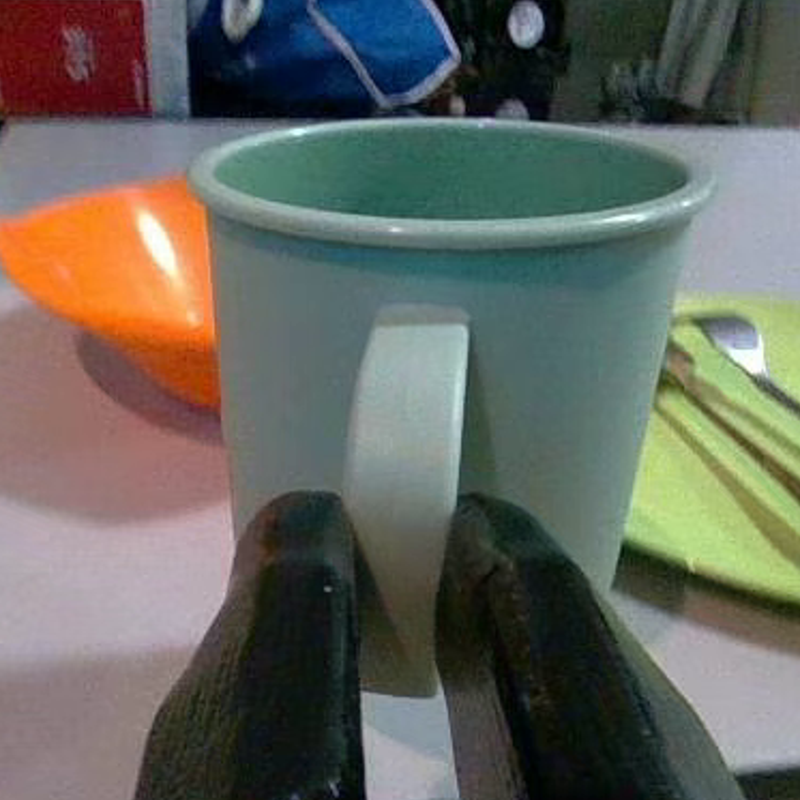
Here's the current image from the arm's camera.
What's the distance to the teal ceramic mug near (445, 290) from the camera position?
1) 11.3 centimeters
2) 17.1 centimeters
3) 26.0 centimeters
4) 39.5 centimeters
1)

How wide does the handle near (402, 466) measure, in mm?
11 millimeters

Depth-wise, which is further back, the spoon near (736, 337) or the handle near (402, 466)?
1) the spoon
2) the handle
1)

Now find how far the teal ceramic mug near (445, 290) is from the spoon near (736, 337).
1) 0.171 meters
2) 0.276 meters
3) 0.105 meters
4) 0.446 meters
2)

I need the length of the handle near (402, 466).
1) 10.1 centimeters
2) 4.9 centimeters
2)

